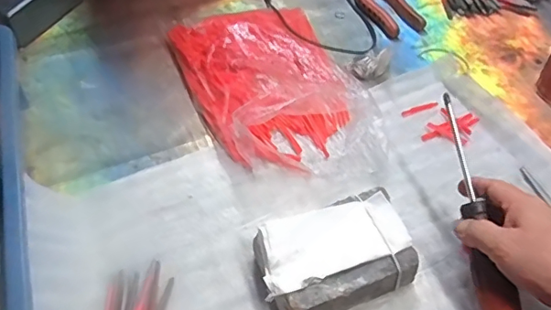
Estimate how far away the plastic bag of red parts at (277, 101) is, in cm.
57.3
